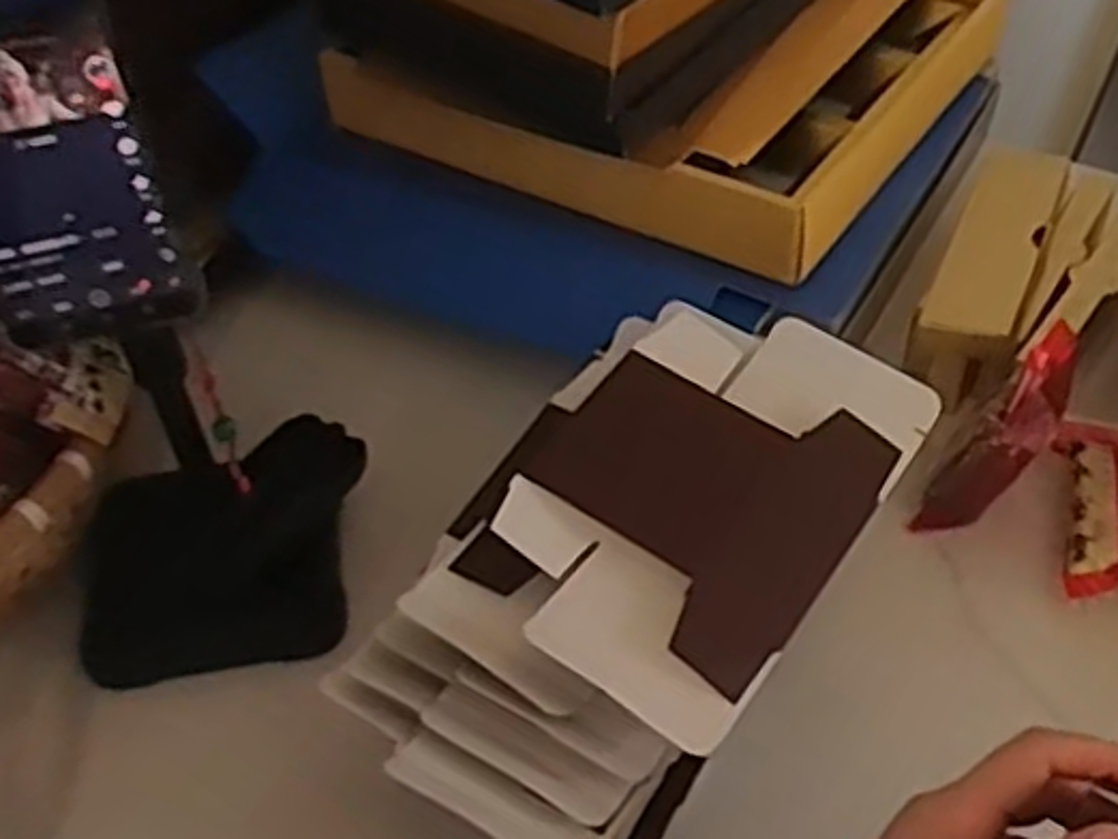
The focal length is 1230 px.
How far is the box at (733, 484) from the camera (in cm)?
52.4
